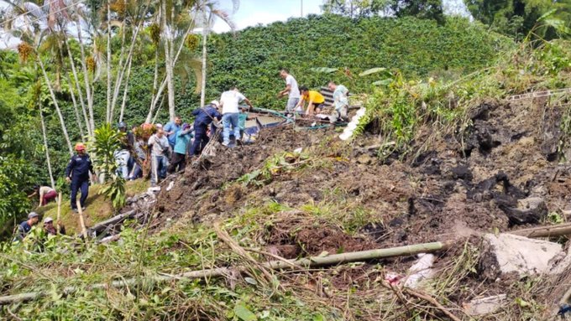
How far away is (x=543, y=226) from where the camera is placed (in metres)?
7.48

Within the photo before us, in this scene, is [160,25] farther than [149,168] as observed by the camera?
Yes

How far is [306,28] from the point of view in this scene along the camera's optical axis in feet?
124

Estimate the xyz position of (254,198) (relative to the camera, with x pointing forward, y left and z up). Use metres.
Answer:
(10.42, 0.45, -0.54)

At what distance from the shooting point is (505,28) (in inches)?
1671

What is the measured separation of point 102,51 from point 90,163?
1000 cm

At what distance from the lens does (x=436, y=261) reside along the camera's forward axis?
710 centimetres

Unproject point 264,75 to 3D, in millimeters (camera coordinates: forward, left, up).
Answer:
(32469, 923, 3842)

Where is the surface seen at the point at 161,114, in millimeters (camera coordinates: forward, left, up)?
(28828, 4933, 1840)

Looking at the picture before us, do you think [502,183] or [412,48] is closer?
[502,183]

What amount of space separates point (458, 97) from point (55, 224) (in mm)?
7556

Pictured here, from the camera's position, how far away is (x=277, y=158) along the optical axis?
1191cm

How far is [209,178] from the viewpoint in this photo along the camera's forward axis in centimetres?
1234

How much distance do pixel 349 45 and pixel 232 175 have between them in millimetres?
25150

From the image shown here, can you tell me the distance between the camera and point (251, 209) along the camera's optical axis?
889 cm

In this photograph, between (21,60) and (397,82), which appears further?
(21,60)

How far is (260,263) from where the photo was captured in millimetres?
6621

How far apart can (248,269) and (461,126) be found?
5859 mm

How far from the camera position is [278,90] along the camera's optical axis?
101ft

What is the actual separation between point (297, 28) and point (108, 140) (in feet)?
81.9

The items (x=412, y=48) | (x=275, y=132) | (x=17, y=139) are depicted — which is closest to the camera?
(x=275, y=132)

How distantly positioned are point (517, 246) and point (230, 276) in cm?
273

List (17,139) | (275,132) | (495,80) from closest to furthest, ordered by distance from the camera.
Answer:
1. (495,80)
2. (275,132)
3. (17,139)
